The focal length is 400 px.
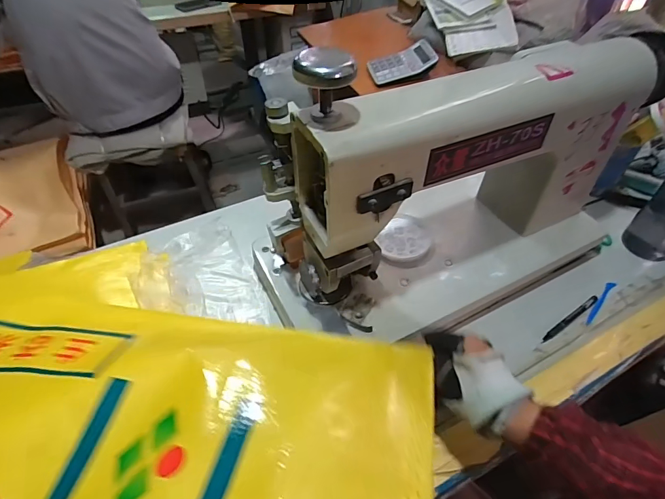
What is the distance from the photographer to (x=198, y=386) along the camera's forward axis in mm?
364

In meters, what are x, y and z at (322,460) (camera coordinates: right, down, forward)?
(-0.007, 0.165, 0.310)

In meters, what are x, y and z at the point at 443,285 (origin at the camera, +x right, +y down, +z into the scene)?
(0.150, 0.049, 0.527)

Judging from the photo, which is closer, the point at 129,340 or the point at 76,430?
the point at 76,430

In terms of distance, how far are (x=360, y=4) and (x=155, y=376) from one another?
1878 millimetres

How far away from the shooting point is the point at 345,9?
1.91 m

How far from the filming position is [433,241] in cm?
58.0

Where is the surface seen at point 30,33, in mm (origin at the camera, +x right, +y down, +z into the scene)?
(-768, -550, 1046)

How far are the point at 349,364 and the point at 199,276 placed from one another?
1.018ft

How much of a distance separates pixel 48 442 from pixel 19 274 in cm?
35.8

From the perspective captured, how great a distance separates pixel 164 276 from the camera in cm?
56.7

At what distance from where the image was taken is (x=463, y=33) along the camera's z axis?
1.03 m

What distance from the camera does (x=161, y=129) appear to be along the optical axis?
129.8 centimetres

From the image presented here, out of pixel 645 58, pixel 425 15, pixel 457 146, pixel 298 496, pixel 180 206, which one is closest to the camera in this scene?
pixel 298 496

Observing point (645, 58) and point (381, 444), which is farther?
point (645, 58)

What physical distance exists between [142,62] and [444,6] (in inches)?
34.72

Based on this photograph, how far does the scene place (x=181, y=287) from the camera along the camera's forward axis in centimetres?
56.9

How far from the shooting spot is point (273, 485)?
29.5 cm

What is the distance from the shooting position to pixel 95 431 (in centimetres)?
34.3

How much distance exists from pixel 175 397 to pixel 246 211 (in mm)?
373

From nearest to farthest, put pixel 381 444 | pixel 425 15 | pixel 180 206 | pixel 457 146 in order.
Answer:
pixel 381 444
pixel 457 146
pixel 425 15
pixel 180 206

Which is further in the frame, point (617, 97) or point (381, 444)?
point (617, 97)

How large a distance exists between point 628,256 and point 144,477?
2.391ft
